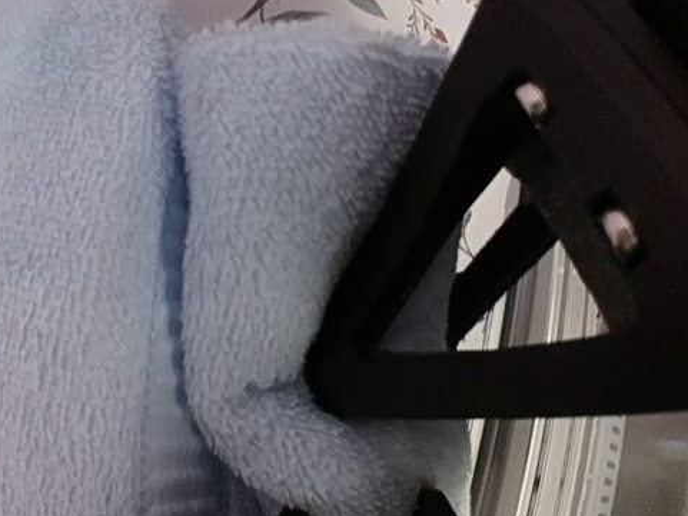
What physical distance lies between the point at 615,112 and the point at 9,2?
0.12 metres

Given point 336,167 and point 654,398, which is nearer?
point 654,398

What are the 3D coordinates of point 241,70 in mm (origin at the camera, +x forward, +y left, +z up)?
(88, 20, 36)

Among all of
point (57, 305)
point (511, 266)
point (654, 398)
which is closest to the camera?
point (654, 398)

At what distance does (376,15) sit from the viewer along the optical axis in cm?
15.8

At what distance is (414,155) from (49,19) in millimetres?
85

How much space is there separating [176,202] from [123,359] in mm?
35

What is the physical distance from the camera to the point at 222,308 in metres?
0.09

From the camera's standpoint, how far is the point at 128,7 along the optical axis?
0.316 ft

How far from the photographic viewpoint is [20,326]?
74 millimetres

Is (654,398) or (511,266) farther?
(511,266)

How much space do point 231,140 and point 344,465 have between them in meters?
0.06

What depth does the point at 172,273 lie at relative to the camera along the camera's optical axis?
9.9 centimetres

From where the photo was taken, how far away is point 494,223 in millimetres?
187

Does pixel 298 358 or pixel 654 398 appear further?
pixel 298 358

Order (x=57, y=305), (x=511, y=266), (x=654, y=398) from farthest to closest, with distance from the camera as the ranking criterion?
(x=511, y=266), (x=57, y=305), (x=654, y=398)

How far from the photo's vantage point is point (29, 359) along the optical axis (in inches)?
2.93

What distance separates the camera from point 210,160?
3.47 inches

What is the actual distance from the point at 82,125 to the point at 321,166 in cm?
4.9

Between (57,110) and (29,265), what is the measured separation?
3.1 cm

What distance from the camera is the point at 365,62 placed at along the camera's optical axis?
84 millimetres

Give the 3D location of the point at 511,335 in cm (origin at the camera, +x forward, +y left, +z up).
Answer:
(21.7, -7.8, -3.6)

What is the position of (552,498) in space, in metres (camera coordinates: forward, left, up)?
(0.196, -0.098, -0.114)
